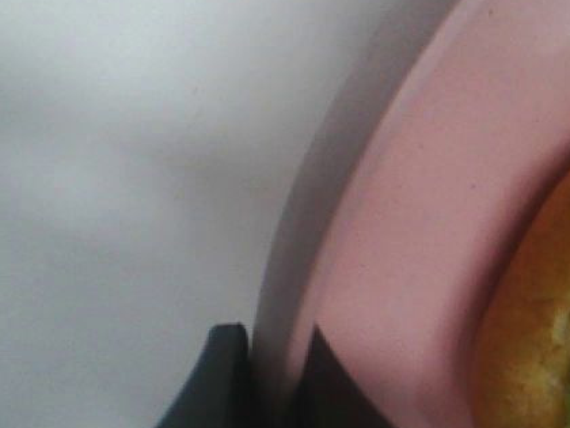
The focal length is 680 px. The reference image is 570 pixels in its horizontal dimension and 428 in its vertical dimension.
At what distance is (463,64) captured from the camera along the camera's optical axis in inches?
4.66

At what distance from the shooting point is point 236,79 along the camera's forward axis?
17.5cm

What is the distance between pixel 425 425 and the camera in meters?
0.14

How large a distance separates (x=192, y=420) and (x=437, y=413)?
74mm

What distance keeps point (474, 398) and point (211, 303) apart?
0.09 meters

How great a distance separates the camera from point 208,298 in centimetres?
20.2

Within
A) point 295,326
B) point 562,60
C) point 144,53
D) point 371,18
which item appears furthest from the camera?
point 371,18

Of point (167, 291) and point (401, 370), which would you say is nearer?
point (401, 370)

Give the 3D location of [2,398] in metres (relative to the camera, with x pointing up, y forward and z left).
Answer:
(-0.051, 0.186, 0.078)

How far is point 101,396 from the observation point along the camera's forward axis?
0.20 m

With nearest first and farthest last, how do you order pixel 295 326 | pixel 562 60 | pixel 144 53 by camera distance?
1. pixel 295 326
2. pixel 562 60
3. pixel 144 53

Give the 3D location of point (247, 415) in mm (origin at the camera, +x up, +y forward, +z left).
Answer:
(-29, 98, 5)

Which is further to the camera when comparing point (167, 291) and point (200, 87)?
point (167, 291)

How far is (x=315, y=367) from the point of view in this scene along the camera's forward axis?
9.9 centimetres

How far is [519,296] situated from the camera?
0.14 meters

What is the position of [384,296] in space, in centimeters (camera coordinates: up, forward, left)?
(-1.6, 13.0, -1.9)

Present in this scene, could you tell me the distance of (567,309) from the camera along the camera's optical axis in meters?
0.13

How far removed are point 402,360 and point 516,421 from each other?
0.03 m

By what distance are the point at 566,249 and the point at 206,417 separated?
0.275 feet

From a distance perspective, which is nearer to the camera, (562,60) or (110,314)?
(562,60)

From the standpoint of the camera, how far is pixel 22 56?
15.0 cm

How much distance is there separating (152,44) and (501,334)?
10.2 centimetres

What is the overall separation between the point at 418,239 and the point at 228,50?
2.87 inches
